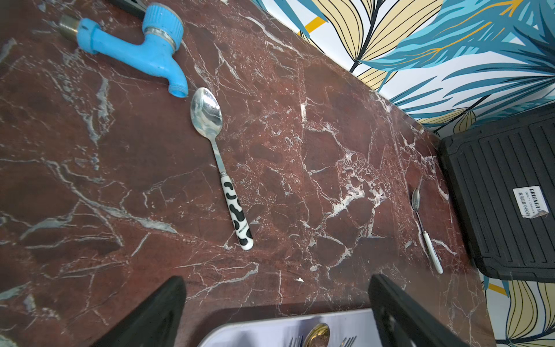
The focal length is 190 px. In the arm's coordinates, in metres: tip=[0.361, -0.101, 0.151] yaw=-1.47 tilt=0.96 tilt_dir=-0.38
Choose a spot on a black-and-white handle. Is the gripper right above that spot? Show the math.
Black-and-white handle: pixel (236, 210)
Spot straight below the gripper: (205, 264)
Offset right in the picture: about 0.023 m
Offset up in the picture: about 0.052 m
Picture right, in the arm's axes = (cos(yaw), sin(yaw)) = (cos(-1.47), sin(-1.47)) = (0.101, -0.995)
Picture up, in the arm's axes = (-sin(yaw), cos(yaw)) = (0.995, 0.101)
Move = offset right * picture right + offset up * picture up = 0.023 * (0.101, -0.995) + 0.052 * (0.995, 0.101) = (0.054, -0.018) m
New position = tip + move = (0.361, -0.101) + (0.054, -0.018) = (0.415, -0.119) m
Length of the move = sqrt(0.054^2 + (-0.018)^2) = 0.057 m
Lined up (within 0.02 m)? 0.057 >= 0.02, so no
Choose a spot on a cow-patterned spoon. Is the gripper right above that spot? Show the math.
Cow-patterned spoon: pixel (207, 118)
Spot straight below the gripper: (205, 264)
Offset right in the picture: about -0.022 m
Offset up in the picture: about 0.145 m
Picture right, in the arm's axes = (cos(yaw), sin(yaw)) = (cos(-1.47), sin(-1.47)) = (0.101, -0.995)
Picture up, in the arm's axes = (-sin(yaw), cos(yaw)) = (0.995, 0.101)
Move = offset right * picture right + offset up * picture up = -0.022 * (0.101, -0.995) + 0.145 * (0.995, 0.101) = (0.142, 0.037) m
New position = tip + move = (0.361, -0.101) + (0.142, 0.037) = (0.503, -0.064) m
Length of the move = sqrt(0.142^2 + 0.037^2) = 0.147 m
Lined up (within 0.02 m)? 0.147 >= 0.02, so no
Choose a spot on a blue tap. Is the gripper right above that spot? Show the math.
Blue tap: pixel (149, 55)
Spot straight below the gripper: (205, 264)
Offset right in the picture: about -0.086 m
Offset up in the picture: about 0.192 m
Picture right, in the arm's axes = (cos(yaw), sin(yaw)) = (cos(-1.47), sin(-1.47)) = (0.101, -0.995)
Picture up, in the arm's axes = (-sin(yaw), cos(yaw)) = (0.995, 0.101)
Move = offset right * picture right + offset up * picture up = -0.086 * (0.101, -0.995) + 0.192 * (0.995, 0.101) = (0.182, 0.105) m
New position = tip + move = (0.361, -0.101) + (0.182, 0.105) = (0.543, 0.004) m
Length of the move = sqrt(0.182^2 + 0.105^2) = 0.210 m
Lined up (within 0.02 m)? 0.210 >= 0.02, so no
